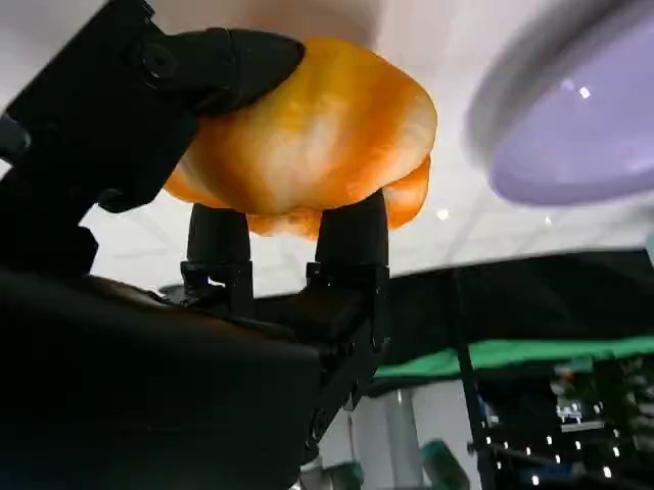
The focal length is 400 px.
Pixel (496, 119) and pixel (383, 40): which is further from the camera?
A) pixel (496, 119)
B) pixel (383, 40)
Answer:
A
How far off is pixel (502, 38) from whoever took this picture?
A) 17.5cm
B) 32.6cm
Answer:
A
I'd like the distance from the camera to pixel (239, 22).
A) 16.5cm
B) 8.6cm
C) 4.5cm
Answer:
A
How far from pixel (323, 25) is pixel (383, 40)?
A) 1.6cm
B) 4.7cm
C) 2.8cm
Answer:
C
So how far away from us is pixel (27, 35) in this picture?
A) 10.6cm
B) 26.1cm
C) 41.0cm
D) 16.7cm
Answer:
D
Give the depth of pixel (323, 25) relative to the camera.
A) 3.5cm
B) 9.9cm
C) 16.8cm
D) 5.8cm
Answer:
C
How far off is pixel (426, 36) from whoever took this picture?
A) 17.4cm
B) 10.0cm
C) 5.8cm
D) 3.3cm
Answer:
A
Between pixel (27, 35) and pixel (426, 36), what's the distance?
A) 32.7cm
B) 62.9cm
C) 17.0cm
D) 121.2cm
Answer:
C
